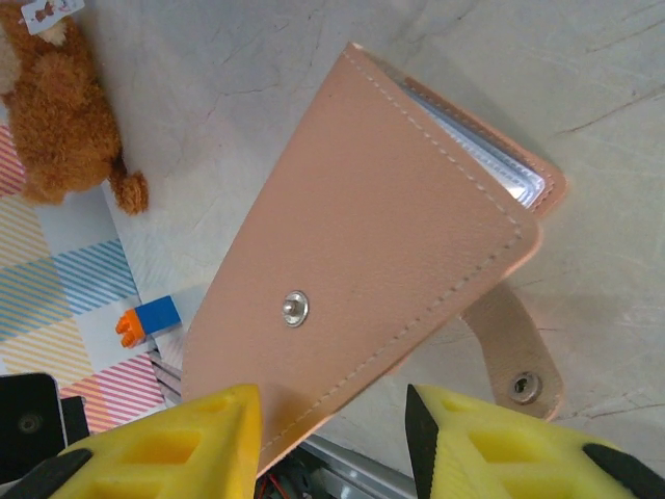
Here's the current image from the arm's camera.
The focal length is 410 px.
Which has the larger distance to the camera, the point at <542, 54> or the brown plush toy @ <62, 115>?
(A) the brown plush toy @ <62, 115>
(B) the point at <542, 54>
(A) the brown plush toy @ <62, 115>
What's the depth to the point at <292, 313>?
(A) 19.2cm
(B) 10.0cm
(B) 10.0cm
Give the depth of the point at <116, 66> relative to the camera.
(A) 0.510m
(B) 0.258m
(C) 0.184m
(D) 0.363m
(D) 0.363m
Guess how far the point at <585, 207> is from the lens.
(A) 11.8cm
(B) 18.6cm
(A) 11.8cm
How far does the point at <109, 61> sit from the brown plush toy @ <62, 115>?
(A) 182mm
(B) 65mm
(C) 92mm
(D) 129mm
(B) 65mm
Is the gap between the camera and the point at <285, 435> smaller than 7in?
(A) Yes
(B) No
(A) Yes
